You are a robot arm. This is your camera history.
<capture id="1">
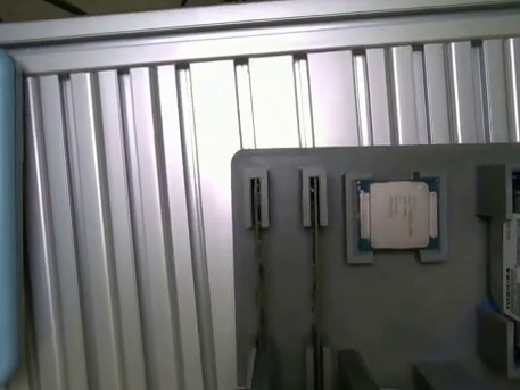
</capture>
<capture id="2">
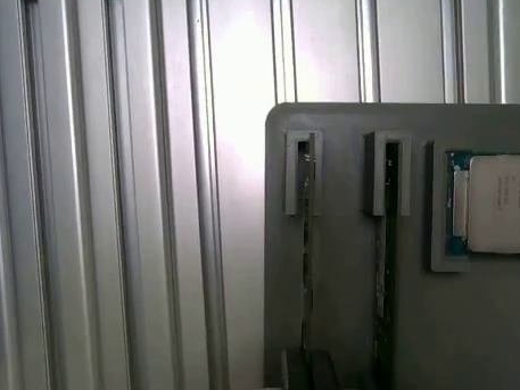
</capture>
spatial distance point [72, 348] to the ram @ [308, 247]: 12.7 centimetres
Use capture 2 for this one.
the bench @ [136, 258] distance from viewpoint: 22.1 centimetres
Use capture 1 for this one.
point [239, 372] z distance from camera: 30.0 centimetres
